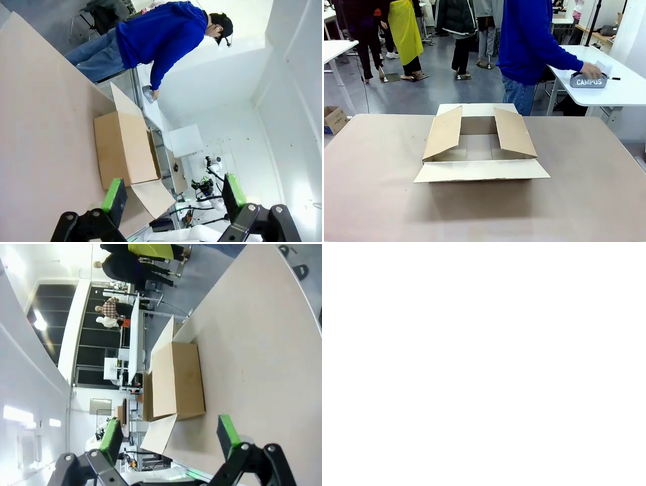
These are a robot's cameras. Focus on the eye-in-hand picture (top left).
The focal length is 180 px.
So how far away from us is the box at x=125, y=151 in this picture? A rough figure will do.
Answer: roughly 22 inches
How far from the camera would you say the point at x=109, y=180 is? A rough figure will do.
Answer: roughly 21 inches
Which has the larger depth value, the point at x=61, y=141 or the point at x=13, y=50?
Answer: the point at x=61, y=141
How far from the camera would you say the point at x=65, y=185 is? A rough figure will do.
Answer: roughly 15 inches
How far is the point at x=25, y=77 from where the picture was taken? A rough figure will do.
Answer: roughly 14 inches
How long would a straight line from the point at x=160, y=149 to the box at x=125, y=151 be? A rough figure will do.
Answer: roughly 105 inches
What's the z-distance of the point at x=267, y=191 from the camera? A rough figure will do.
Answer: roughly 108 inches
